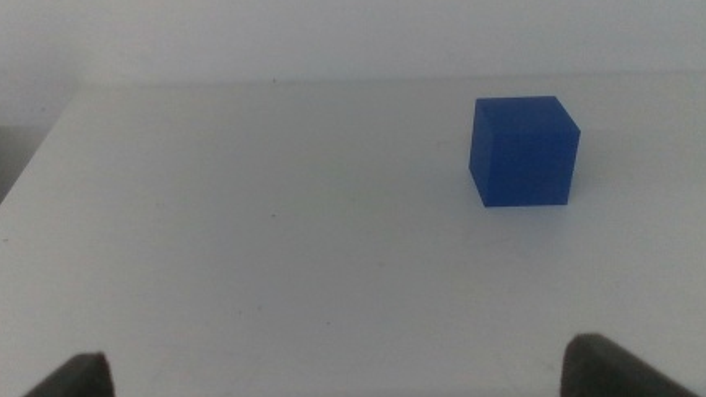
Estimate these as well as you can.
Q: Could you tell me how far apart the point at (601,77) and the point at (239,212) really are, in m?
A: About 0.356 meters apart.
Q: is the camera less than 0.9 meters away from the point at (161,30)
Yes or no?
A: Yes.
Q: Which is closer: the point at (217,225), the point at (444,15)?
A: The point at (217,225), it seems.
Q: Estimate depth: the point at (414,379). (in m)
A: About 0.340 meters.
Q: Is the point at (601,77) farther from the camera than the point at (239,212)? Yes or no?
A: Yes.
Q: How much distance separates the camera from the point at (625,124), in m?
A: Estimated at 0.569 meters.
